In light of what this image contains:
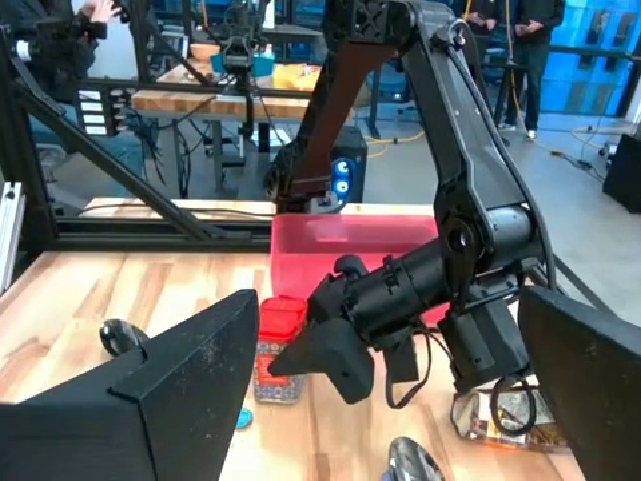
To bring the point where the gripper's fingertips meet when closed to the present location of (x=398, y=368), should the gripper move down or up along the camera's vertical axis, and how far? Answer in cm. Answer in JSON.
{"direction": "down", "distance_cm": 9.5}

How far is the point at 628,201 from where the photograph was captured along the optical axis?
2.960m

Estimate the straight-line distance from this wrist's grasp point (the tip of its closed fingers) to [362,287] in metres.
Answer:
0.278

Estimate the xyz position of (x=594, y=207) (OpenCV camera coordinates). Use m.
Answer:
(1.994, -0.238, 2.975)

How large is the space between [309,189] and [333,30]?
0.807ft

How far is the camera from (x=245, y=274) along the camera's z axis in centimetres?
62.8

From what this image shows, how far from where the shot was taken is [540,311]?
10.3cm

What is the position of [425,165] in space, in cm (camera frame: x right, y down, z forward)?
(87.8, -62.9, 355.7)

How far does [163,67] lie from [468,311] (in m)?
1.871

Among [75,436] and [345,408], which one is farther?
[345,408]

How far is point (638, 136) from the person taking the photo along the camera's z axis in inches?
114.83

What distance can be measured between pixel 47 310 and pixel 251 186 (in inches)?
83.45

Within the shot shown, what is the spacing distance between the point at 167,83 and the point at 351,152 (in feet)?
2.980

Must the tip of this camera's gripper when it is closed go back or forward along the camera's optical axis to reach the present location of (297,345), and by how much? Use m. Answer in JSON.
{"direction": "forward", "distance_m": 0.265}

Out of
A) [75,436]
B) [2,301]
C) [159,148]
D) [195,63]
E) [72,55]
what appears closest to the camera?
[75,436]

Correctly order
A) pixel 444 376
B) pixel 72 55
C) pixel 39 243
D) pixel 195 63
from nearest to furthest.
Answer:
1. pixel 444 376
2. pixel 39 243
3. pixel 72 55
4. pixel 195 63

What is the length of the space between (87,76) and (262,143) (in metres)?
1.306

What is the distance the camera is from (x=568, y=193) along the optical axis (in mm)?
3208

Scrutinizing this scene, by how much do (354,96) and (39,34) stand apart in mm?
1300

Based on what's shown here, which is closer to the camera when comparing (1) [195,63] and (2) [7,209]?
(2) [7,209]

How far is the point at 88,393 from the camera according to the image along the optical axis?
62 millimetres

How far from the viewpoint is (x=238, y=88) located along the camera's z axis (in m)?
1.599

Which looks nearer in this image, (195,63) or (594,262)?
(195,63)

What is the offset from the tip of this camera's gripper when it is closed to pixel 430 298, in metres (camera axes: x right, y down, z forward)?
(0.071, 0.030, 0.245)

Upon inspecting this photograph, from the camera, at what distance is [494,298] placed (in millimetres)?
322

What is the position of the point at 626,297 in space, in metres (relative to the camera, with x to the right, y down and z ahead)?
(1.530, 0.284, 2.028)

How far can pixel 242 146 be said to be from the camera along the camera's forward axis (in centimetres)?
298.8
